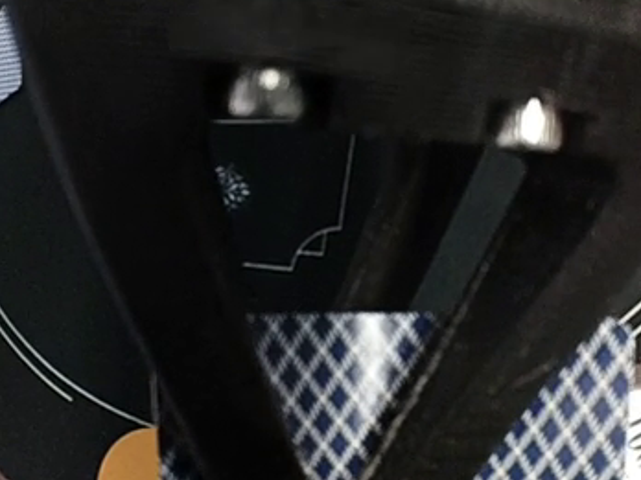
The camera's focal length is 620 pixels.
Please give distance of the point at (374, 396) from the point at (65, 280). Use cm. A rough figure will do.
19
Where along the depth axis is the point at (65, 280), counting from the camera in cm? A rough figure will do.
22
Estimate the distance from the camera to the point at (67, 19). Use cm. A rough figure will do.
4
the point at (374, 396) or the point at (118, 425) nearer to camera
point at (374, 396)
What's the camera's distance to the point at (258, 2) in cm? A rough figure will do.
4
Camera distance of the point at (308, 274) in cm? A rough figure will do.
19
